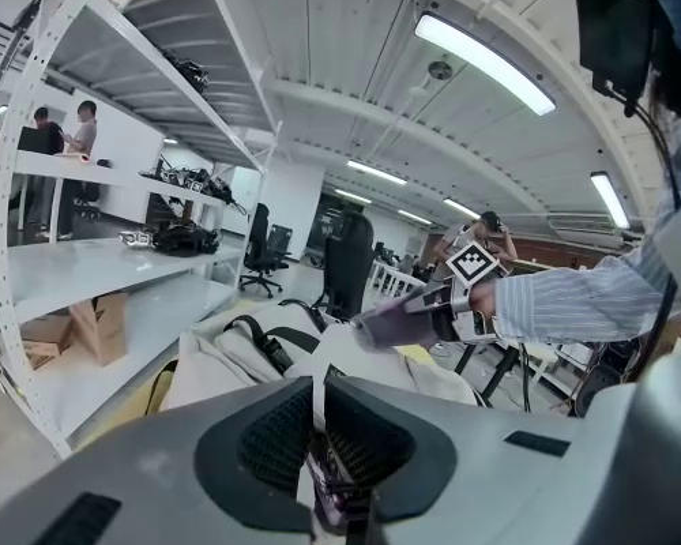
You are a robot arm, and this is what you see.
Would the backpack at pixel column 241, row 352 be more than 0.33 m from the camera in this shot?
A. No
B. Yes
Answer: A.
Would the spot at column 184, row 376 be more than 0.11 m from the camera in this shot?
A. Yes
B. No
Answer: A.
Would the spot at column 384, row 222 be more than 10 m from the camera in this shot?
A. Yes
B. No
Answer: B.
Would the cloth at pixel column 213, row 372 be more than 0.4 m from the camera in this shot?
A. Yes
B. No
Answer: B.
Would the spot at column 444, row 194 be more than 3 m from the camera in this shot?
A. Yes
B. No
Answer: A.
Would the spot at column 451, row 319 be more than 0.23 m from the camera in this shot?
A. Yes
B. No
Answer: A.
